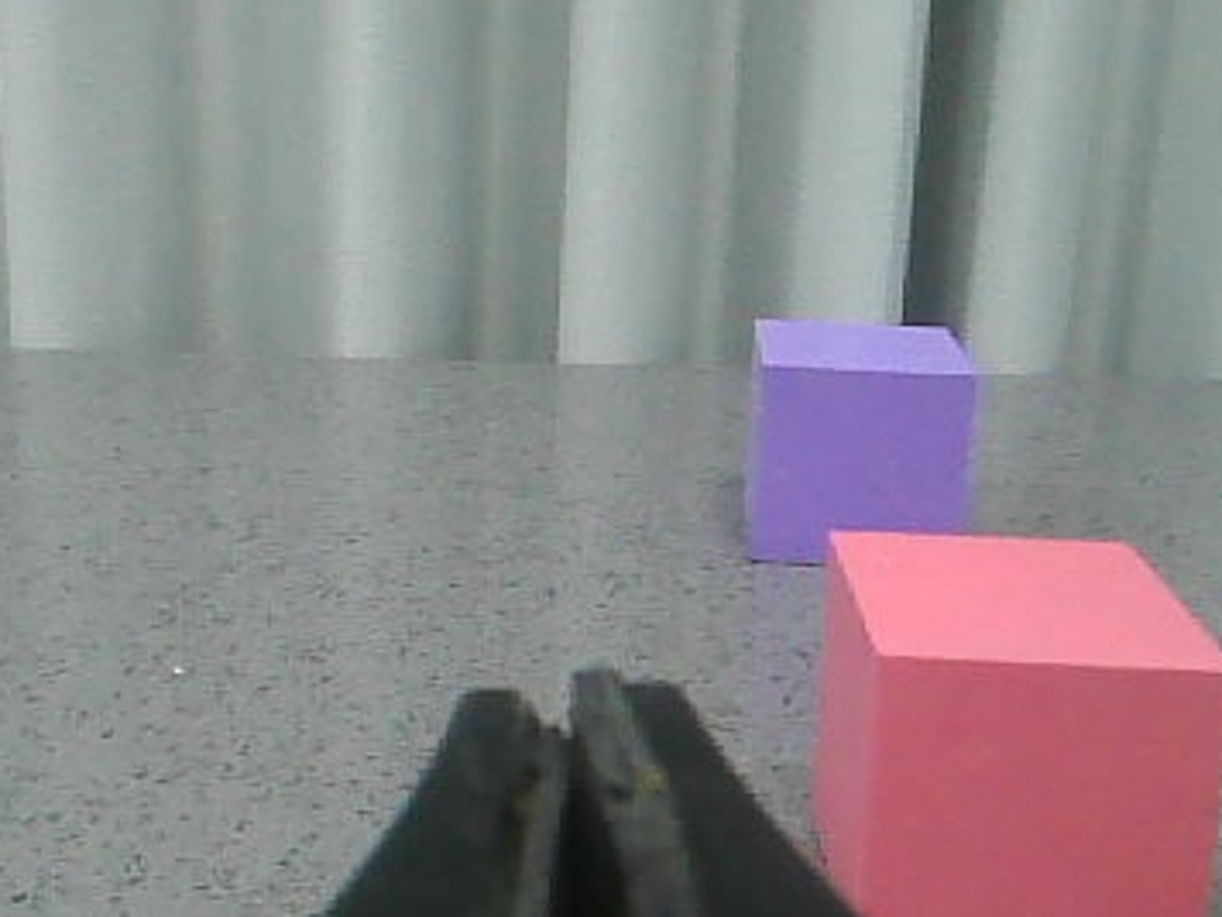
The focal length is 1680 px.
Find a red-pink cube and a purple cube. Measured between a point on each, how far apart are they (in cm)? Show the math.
Red-pink cube: pixel (1028, 705), depth: about 28.3 cm
Purple cube: pixel (859, 437), depth: about 47.9 cm
Gap across the image: about 4.3 cm
Depth gap = 47.9 - 28.3 = 19.6 cm
Total distance = sqrt(gap across the image^2 + depth gap^2) = sqrt(4.3^2 + 19.6^2) = 20.1 cm
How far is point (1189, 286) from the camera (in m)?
0.745
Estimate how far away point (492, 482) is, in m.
0.558
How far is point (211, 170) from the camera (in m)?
0.718
